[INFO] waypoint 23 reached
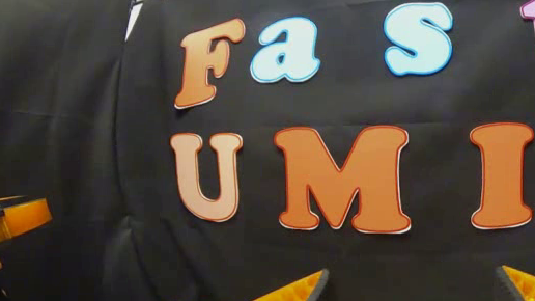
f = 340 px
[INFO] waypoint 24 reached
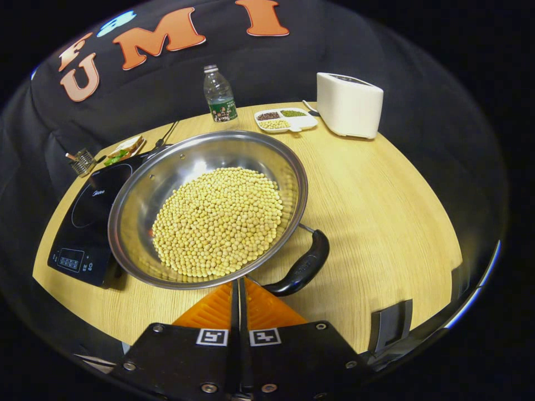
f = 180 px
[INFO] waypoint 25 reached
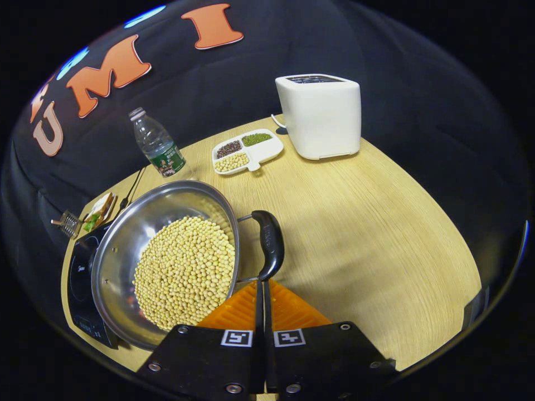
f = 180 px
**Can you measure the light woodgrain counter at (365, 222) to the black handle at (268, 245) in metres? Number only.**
0.144

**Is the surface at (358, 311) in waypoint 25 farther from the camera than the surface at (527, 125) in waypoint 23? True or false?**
False.

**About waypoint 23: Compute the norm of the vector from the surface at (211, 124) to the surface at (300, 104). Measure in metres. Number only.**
0.296

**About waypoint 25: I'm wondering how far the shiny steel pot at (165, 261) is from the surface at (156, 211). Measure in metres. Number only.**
0.102

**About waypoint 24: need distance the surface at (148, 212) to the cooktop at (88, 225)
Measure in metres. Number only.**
0.138

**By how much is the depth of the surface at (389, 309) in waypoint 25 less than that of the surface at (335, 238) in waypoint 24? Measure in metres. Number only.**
0.089

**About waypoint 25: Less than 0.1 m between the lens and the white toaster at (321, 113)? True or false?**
False.

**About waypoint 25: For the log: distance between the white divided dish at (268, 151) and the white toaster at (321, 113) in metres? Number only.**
0.145

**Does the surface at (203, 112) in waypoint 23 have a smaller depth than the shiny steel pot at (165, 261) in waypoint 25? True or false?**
False.

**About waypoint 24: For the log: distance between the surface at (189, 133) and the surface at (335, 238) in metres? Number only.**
0.514

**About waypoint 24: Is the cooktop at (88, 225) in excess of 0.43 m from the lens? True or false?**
False.

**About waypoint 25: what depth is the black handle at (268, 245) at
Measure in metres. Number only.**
0.140

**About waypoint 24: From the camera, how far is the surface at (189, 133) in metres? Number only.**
0.481

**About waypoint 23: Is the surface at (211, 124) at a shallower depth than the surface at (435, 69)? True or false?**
False.

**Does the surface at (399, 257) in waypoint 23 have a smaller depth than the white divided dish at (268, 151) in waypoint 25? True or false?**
False.

